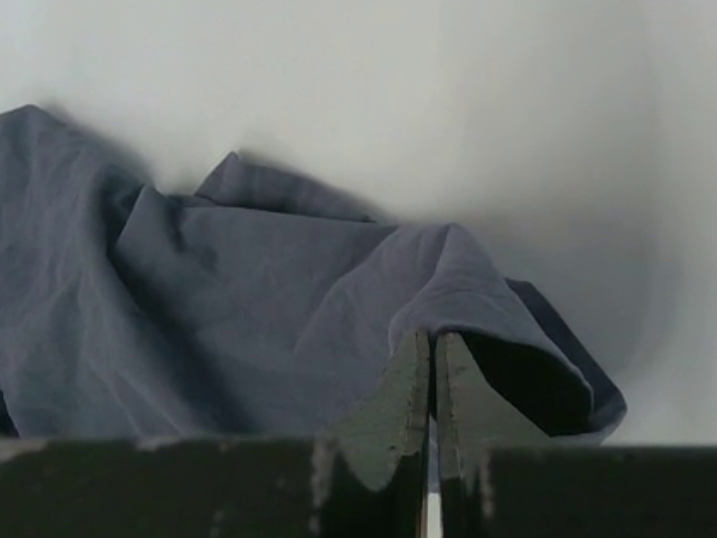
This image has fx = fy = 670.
* **the spot at (290, 228) observed depth:** 36.3 cm
* **3D distance between the spot at (712, 482) and the spot at (235, 215):** 35.7 cm
* **the spot at (221, 220) depth estimate:** 38.8 cm
* **farther one between the spot at (235, 215) and the spot at (712, 482):** The spot at (235, 215)
* **less depth (the spot at (360, 124) vs the spot at (707, 172)):** The spot at (707, 172)
* **the spot at (551, 98) range from camera:** 30.3 cm
* **the spot at (707, 172) to the spot at (290, 228) dist:** 20.3 cm
